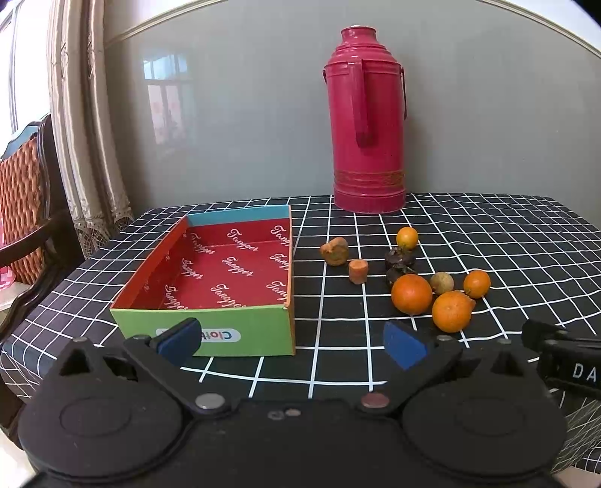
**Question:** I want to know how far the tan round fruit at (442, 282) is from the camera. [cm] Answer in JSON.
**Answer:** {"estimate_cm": 26.4}

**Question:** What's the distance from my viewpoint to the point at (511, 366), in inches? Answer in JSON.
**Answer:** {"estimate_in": 2.7}

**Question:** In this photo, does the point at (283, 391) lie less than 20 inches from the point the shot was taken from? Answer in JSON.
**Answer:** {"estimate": true}

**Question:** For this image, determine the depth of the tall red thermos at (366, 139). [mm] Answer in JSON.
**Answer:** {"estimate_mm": 425}

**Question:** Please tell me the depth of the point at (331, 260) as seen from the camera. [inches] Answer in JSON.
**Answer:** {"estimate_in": 13.6}

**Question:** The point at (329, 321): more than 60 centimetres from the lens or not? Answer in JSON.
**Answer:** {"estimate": false}

